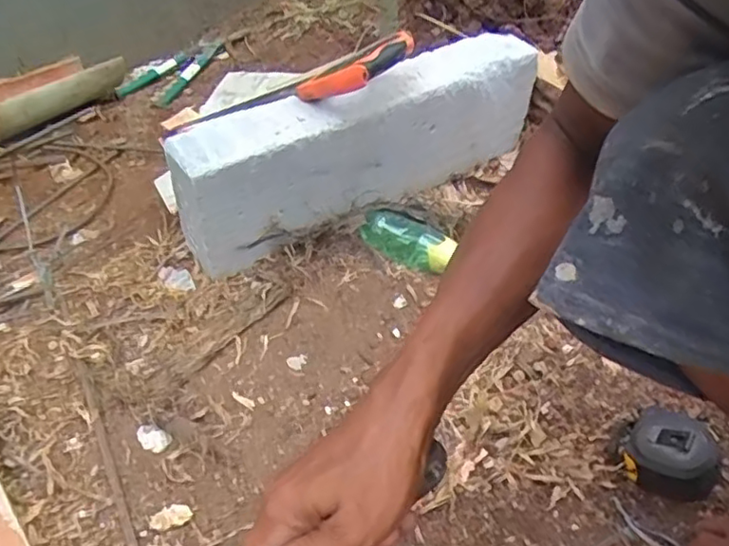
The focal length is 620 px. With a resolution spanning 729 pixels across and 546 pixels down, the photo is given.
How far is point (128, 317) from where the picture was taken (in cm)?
80.8

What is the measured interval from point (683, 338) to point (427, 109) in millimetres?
674

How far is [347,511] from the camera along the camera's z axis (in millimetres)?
294

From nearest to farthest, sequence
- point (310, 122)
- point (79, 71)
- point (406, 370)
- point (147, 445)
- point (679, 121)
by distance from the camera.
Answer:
point (679, 121) < point (406, 370) < point (147, 445) < point (310, 122) < point (79, 71)

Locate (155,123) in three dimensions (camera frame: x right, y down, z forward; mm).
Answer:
(-389, -278, 1154)

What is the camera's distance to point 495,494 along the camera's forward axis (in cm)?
57.8

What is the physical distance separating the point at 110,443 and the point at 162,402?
2.59 inches

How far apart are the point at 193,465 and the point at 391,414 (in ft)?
1.337

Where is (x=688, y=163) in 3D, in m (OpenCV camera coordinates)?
(0.121, -0.041, 0.232)

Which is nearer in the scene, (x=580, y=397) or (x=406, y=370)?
(x=406, y=370)

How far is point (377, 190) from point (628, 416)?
467 mm

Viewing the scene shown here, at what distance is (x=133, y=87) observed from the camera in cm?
123.6

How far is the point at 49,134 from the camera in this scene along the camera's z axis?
1.053 metres

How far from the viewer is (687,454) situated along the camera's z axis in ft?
1.759

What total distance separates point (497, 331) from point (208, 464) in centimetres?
39.4

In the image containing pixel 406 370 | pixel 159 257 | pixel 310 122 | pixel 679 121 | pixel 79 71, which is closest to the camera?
pixel 679 121

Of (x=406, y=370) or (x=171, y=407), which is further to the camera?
(x=171, y=407)

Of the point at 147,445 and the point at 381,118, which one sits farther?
the point at 381,118

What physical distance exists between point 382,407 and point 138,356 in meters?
0.530

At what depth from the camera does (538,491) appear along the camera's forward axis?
1.886 feet

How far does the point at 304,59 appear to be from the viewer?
1303mm

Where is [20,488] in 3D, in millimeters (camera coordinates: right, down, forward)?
(-350, 219, 631)

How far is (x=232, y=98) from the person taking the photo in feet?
3.838
